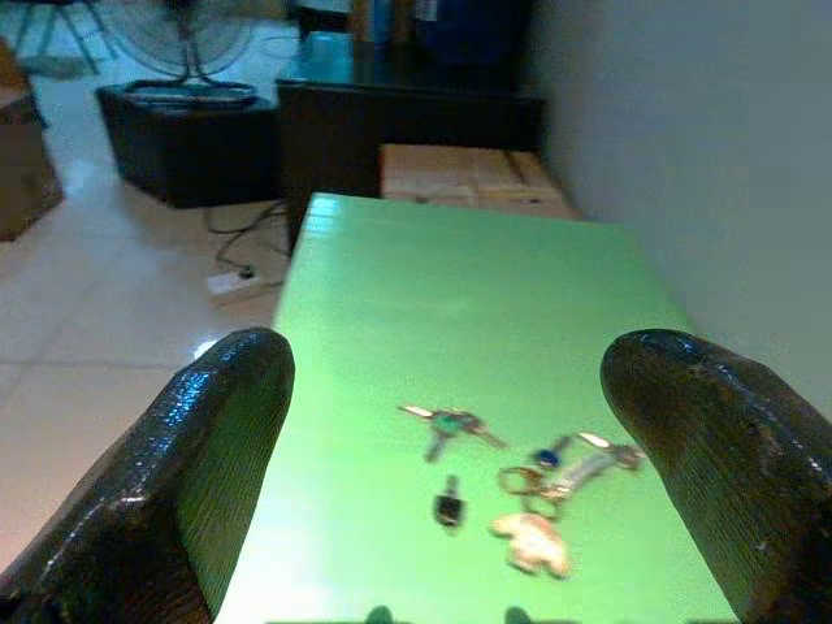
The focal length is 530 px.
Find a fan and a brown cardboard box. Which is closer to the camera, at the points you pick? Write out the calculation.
Fan: at (157, 33), depth ≈ 138.7 cm
Brown cardboard box: at (501, 181), depth ≈ 91.6 cm
Compare the depths: 91.6 < 138.7
Closer: brown cardboard box
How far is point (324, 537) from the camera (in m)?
0.349
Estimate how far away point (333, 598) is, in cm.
32.0
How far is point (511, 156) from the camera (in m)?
1.001
